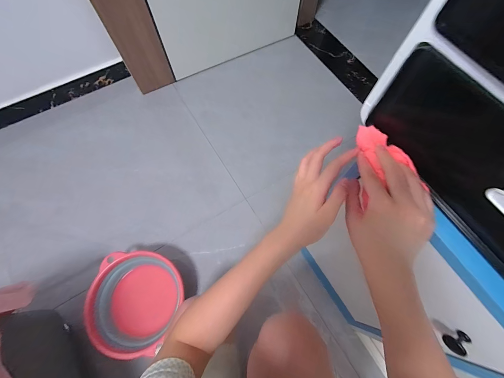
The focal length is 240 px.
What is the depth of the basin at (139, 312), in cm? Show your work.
Opposite edges: (133, 250), (133, 359)
Real size ≈ 32.1 cm
Size in pixels = 359 − 250 = 109 px
Distance = focal length × real size / size in pixels = 240 × 32.1 / 109 = 70.7 cm
